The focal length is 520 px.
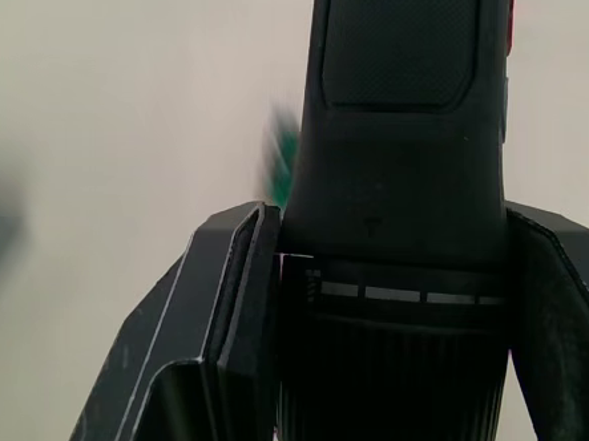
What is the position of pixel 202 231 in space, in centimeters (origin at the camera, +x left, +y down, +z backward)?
(1.4, 0.2, -8.1)

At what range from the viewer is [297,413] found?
0.086m

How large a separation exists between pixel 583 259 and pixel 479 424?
0.031 m

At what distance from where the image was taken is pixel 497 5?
0.079 m

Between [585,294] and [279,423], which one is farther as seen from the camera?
[279,423]

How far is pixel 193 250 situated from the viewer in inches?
3.00

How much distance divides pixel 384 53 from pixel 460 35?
12 millimetres

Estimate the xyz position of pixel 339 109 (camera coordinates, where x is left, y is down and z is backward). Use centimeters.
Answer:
(-0.7, -1.8, -8.2)

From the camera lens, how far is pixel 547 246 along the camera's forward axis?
2.90 inches

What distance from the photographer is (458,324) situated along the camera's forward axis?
77 mm

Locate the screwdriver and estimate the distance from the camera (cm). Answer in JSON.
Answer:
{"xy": [411, 76], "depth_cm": 8.0}

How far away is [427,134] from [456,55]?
1.3cm

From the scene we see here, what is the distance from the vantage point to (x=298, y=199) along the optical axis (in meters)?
0.085

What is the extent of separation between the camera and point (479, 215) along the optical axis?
0.256ft

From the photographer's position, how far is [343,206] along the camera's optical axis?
0.263ft

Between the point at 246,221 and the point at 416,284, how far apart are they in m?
0.028
